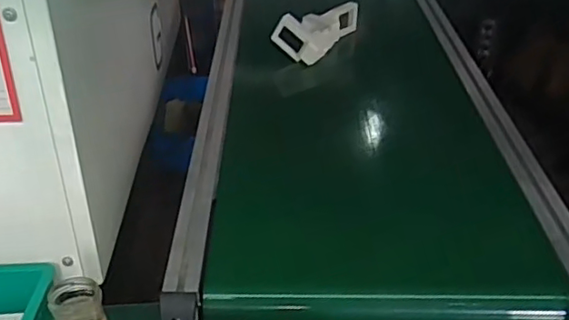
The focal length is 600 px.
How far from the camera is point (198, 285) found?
65.3cm

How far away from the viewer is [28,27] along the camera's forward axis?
595mm

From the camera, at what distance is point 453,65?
1.14 meters

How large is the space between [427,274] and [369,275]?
0.09m

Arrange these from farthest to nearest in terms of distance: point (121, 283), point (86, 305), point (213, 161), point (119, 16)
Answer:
point (121, 283) > point (119, 16) > point (213, 161) > point (86, 305)

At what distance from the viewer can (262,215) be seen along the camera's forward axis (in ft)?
3.61

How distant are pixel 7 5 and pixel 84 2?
0.18 m

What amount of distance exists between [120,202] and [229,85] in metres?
0.29

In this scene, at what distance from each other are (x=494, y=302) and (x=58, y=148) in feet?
1.69

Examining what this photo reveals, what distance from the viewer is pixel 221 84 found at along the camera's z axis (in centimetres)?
105.5

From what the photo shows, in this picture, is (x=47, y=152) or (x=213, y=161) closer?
(x=47, y=152)

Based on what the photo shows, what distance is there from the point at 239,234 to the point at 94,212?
0.40 metres

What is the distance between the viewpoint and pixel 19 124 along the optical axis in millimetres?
634

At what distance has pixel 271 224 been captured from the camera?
1.08 metres

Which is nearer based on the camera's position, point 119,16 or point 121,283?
point 119,16

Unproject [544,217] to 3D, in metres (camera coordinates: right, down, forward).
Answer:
(0.310, 0.072, 0.753)

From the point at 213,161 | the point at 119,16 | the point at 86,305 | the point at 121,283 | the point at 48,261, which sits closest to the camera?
the point at 86,305

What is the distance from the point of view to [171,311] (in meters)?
0.63

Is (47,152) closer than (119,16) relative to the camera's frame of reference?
Yes

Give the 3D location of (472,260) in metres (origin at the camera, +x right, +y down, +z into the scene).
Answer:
(0.254, 0.140, 0.837)

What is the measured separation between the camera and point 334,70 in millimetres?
1294

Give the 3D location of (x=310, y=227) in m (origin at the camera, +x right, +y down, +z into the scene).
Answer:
(0.042, 0.120, 1.043)

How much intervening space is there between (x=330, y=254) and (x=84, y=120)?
0.47m
